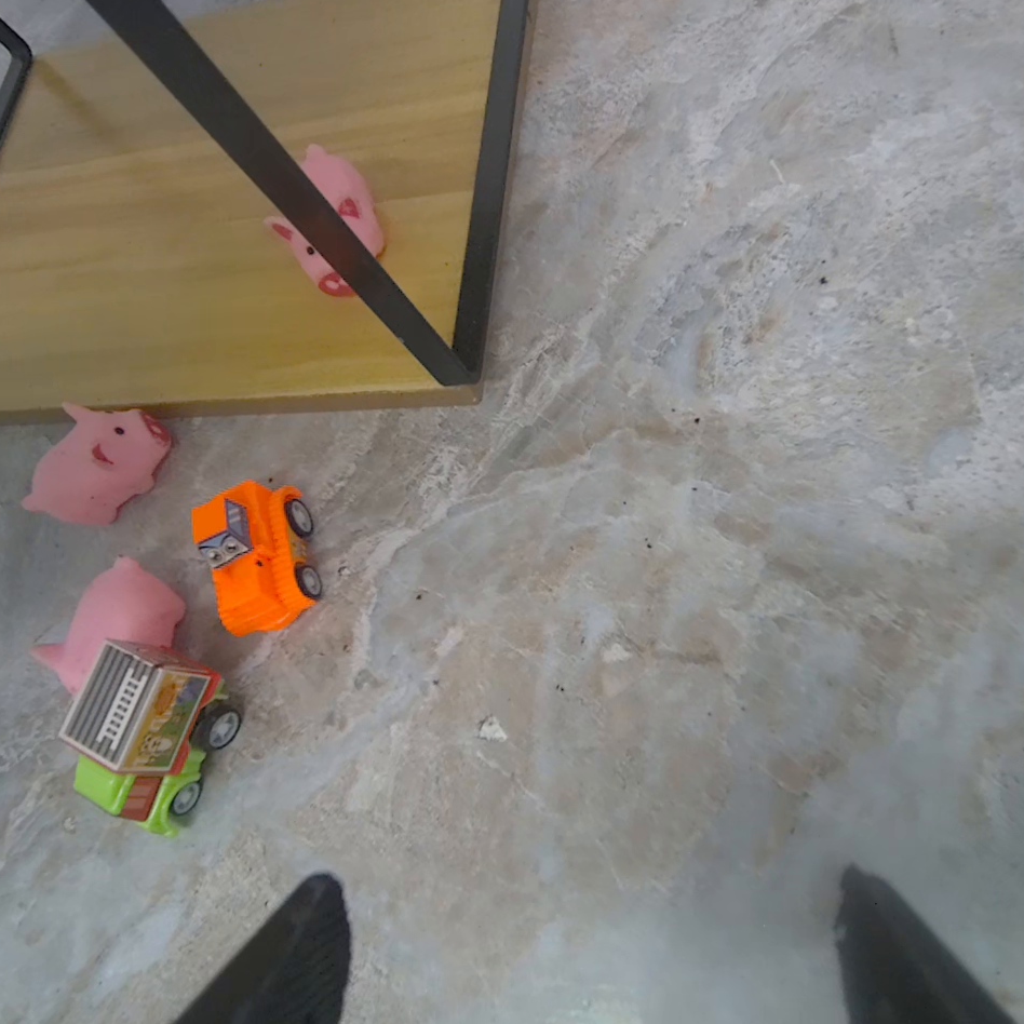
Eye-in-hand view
- depth to the pig at pixel [103, 462]: 26 centimetres.
- physical length of the orange car: 5 centimetres.
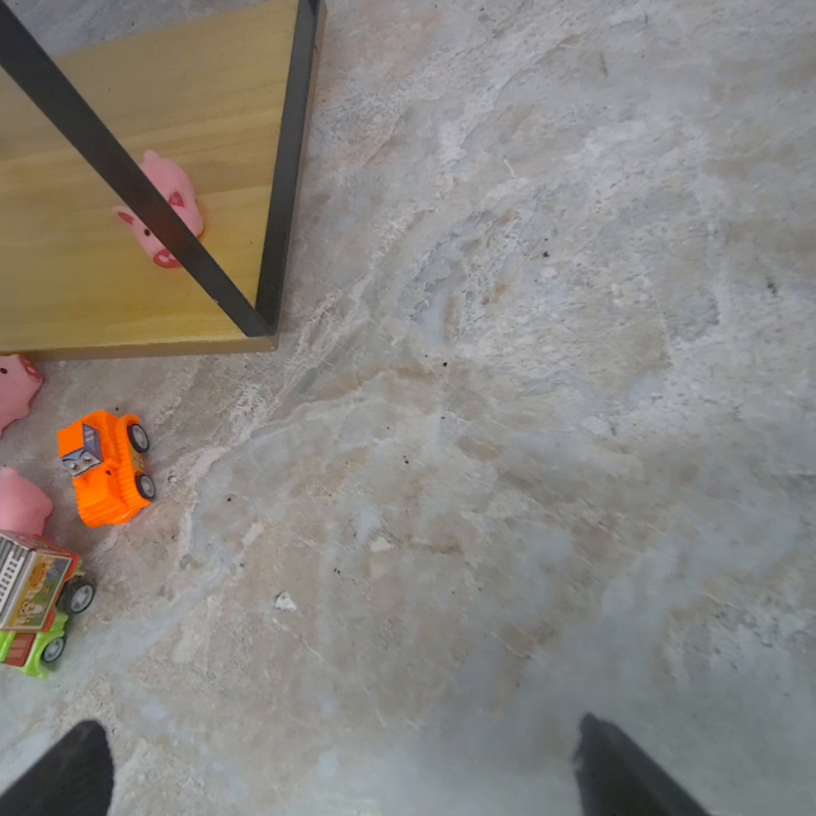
- depth to the pig at pixel [15, 506]: 24 centimetres.
